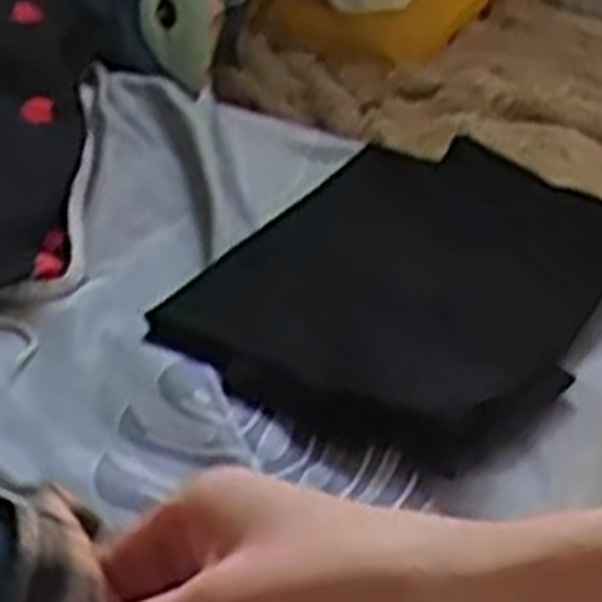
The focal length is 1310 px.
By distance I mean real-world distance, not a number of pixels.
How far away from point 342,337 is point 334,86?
0.601 metres

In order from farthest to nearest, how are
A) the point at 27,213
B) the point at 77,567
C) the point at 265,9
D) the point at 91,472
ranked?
the point at 265,9 → the point at 27,213 → the point at 91,472 → the point at 77,567

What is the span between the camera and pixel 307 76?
1.402 metres

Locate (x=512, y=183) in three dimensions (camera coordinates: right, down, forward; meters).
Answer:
(0.154, -0.085, 0.946)

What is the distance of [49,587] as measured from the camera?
0.971ft

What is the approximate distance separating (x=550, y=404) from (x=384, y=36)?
74.7cm

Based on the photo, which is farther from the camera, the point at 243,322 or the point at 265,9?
the point at 265,9

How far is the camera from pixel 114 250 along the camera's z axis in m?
0.964

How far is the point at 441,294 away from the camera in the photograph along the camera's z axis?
848 millimetres

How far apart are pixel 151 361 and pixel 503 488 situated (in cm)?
23.4

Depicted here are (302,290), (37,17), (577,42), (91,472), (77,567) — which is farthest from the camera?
(577,42)

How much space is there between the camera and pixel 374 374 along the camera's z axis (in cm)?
78.5

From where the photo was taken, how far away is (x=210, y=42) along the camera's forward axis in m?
1.313

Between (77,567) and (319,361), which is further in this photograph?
(319,361)

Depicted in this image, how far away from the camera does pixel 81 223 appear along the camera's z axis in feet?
3.249

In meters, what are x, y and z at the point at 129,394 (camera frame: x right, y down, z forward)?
(-0.103, 0.057, 0.804)

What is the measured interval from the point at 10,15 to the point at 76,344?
1.273 feet

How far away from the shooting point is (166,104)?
1.118 metres

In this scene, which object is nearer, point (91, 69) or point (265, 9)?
point (91, 69)

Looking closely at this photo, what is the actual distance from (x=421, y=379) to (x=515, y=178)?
0.781 ft

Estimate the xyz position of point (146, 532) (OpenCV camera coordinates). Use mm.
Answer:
(-37, 56, 315)

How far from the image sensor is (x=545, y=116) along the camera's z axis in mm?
1214

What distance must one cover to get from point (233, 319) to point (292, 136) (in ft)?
0.931
